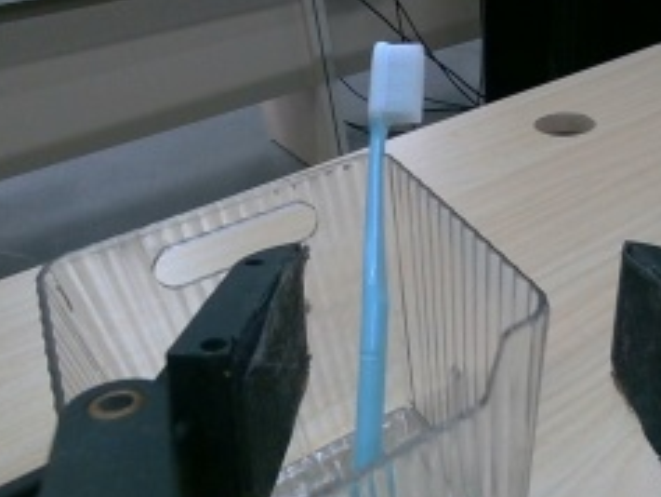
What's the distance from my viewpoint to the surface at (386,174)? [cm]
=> 19.9 cm
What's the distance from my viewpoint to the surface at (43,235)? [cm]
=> 199.2 cm
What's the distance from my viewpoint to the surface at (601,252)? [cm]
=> 32.3 cm
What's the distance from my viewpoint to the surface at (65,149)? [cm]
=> 158.7 cm
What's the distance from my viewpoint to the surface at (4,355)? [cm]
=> 34.7 cm
